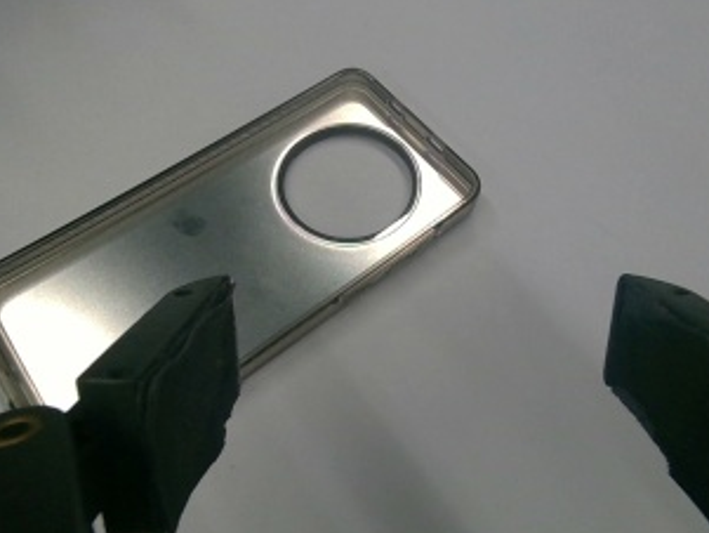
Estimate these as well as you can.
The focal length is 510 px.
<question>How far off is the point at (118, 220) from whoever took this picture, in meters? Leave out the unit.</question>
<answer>0.192</answer>
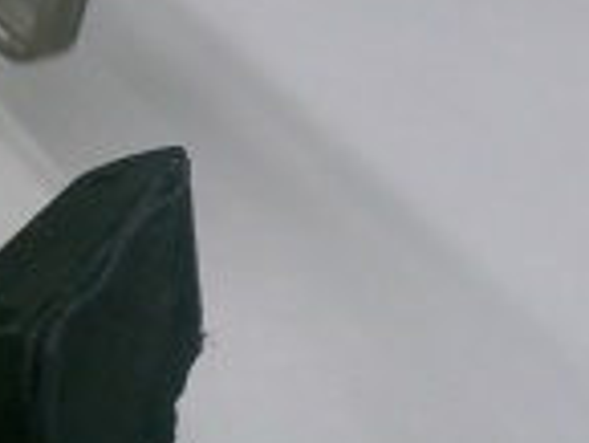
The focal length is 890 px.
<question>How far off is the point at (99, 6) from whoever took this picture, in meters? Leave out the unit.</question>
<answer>0.309</answer>
